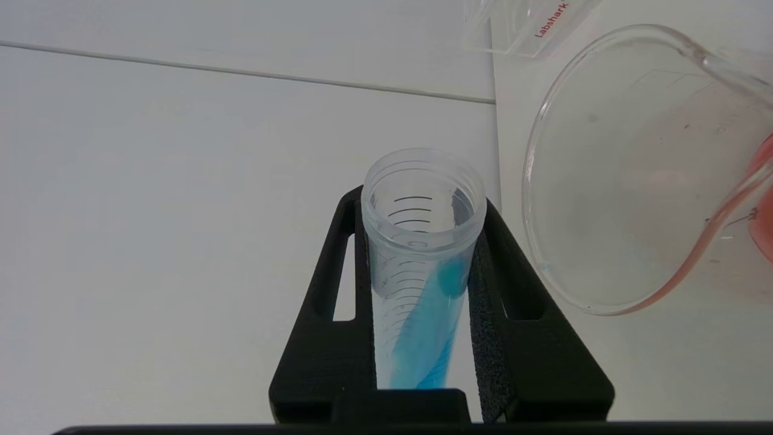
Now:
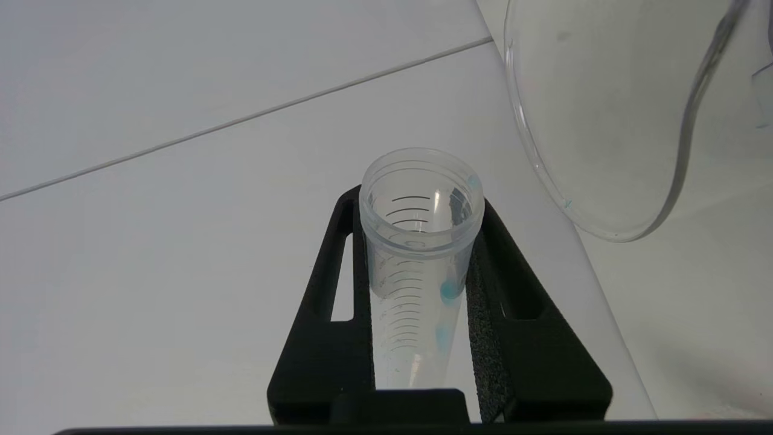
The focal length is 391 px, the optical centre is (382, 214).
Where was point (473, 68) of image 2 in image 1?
[469, 120]
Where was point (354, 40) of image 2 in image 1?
[374, 48]
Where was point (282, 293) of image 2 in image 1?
[207, 257]
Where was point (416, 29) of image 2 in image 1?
[433, 64]
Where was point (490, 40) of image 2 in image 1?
[492, 102]
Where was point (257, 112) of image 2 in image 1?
[254, 71]
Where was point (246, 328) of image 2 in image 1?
[154, 280]
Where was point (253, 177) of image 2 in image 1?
[224, 131]
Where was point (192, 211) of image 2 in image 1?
[145, 138]
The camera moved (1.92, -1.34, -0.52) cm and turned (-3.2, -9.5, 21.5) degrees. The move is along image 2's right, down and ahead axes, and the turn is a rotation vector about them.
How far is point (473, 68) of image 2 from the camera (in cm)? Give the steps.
Same point in image 1: (469, 120)
Lens distortion: small
Without the rotation = (469, 120) rotated by (3.2, 9.5, -21.5) degrees = (493, 53)
Parallax in x = 493 - 473 = 20 px
Pixels from centre = 493 - 382 = 111 px
Depth = (focal length × move right - pixels from centre × move ahead) / parallax = (391 × 1.92 - 111 × (-0.52)) / 20 = (750.72 - (-57.72)) / 20 = 808.44 / 20 = 40.4 cm
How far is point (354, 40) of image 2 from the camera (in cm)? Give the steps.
Same point in image 1: (374, 48)
Lens distortion: small
Without the rotation = (374, 48) rotated by (3.2, 9.5, -21.5) degrees = (372, 25)
Parallax in x = 372 - 354 = 18 px
Pixels from centre = 372 - 382 = -10 px
Depth = (focal length × move right - pixels from centre × move ahead) / parallax = (391 × 1.92 - (-10) × (-0.52)) / 18 = (750.72 - 5.2) / 18 = 745.52 / 18 = 41.4 cm
